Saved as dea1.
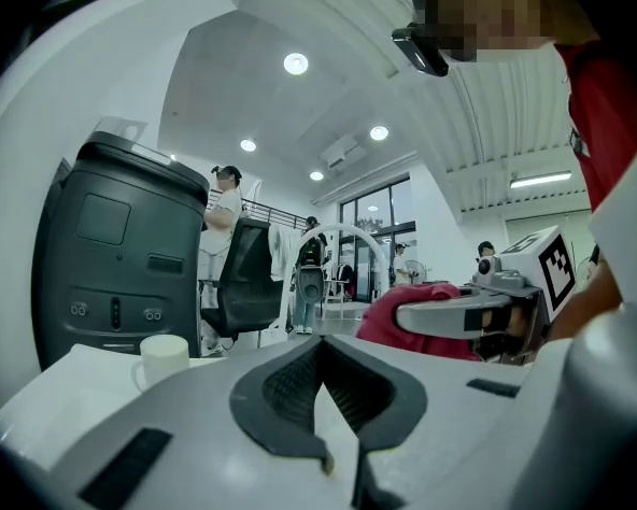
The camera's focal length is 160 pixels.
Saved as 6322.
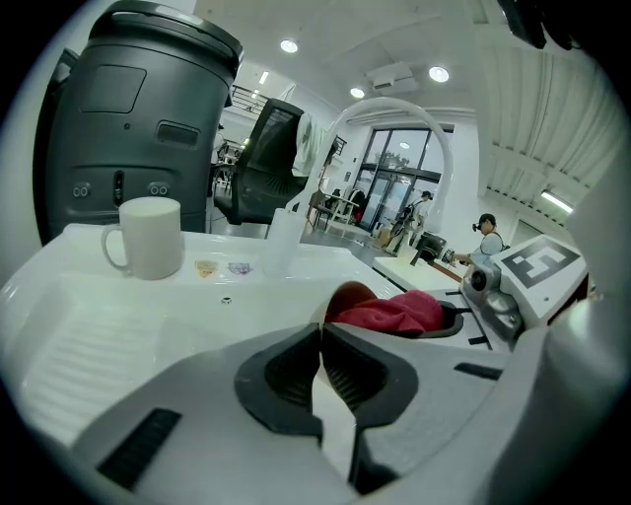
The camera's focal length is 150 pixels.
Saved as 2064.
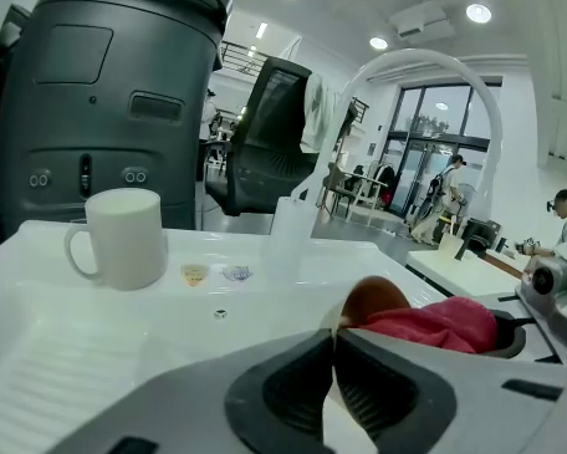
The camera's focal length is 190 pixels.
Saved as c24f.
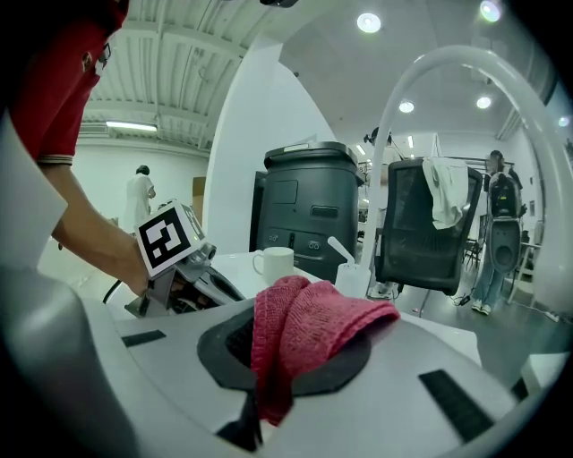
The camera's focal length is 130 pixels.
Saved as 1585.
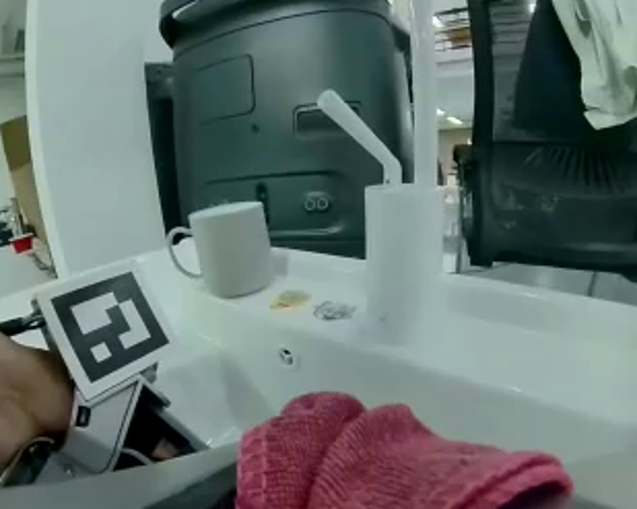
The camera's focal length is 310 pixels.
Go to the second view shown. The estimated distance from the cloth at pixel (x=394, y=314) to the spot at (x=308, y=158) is 0.71 m.
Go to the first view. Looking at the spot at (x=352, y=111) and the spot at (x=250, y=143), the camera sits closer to the spot at (x=352, y=111).
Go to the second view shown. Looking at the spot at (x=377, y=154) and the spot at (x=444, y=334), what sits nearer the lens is the spot at (x=444, y=334).
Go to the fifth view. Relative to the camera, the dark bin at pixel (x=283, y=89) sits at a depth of 0.58 m.
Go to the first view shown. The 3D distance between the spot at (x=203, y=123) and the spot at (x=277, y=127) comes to 2.43 m.
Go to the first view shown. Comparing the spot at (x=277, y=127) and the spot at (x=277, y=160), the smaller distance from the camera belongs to the spot at (x=277, y=127).
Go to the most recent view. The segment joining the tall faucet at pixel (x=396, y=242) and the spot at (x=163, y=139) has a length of 0.86 m.
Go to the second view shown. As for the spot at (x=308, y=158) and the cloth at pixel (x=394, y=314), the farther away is the spot at (x=308, y=158).
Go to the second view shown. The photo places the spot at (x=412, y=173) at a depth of 4.15 m.
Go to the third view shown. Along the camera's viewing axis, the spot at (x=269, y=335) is 0.26 m out.
